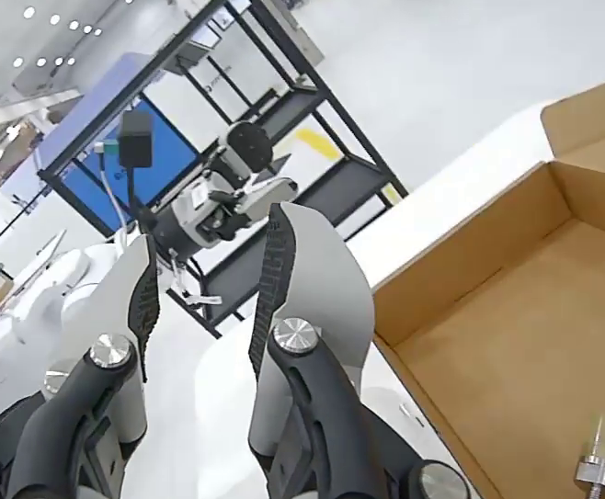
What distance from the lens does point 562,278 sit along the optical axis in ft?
1.33

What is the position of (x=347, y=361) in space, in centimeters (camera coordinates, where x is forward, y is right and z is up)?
(10.3, 0.9, -2.6)

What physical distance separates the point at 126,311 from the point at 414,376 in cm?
36.8

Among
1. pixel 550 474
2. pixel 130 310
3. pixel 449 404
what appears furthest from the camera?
pixel 449 404

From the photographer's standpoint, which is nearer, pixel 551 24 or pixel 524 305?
pixel 524 305

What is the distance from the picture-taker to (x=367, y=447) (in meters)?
0.07

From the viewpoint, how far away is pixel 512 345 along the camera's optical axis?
1.275ft

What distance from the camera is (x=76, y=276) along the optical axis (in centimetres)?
42.0

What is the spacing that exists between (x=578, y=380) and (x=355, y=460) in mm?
331

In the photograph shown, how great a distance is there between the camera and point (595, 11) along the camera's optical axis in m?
2.07

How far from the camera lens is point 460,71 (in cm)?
249.9

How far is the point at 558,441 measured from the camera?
0.32 meters

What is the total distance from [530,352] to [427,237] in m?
0.21

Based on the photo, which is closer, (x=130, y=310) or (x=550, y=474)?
(x=130, y=310)

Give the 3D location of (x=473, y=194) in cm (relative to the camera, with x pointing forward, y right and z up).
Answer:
(56.2, 19.6, 6.4)

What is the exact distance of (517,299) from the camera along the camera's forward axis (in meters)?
0.42

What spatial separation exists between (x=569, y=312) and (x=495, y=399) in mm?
91

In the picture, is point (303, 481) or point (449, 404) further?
point (449, 404)

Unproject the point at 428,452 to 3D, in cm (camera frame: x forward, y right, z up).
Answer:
(36.1, 9.3, -15.7)

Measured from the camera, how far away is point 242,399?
540mm

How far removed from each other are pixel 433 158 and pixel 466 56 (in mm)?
884

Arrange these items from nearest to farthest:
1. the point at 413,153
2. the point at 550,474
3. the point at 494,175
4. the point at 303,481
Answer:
the point at 303,481, the point at 550,474, the point at 494,175, the point at 413,153

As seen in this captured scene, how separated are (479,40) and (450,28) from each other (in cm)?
45.9
